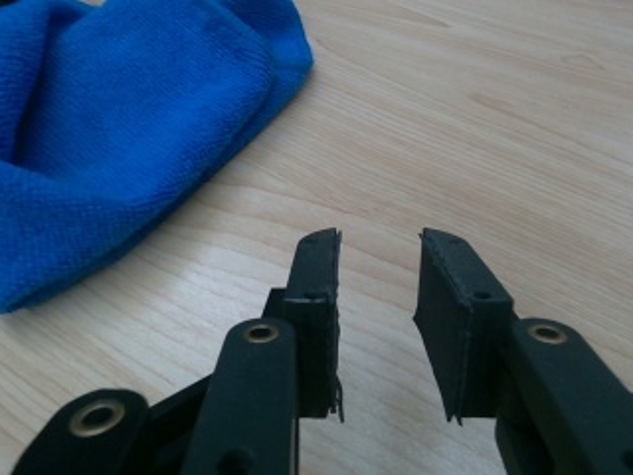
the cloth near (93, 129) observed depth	18.3 centimeters
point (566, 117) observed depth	19.1 centimeters
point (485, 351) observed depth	7.3 centimeters
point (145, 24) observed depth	19.5 centimeters
